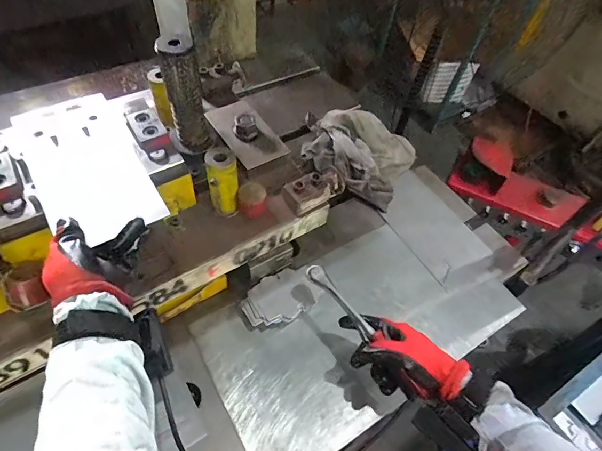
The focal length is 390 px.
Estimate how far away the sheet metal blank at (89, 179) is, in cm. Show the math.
Opposite edges: (47, 106), (111, 240)
True size ~ 19.0 cm
Apparent size = sqrt((111 - 47)**2 + (240 - 106)**2) = 148 px
Depth = focal length * true size / apparent size = 390 * 19.0 / 148 = 50.1 cm
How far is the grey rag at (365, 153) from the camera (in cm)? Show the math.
Opposite edges: (307, 114), (402, 174)
True size ~ 23.3 cm
Apparent size = sqrt((402 - 307)**2 + (174 - 114)**2) = 112 px
Depth = focal length * true size / apparent size = 390 * 23.3 / 112 = 81.1 cm
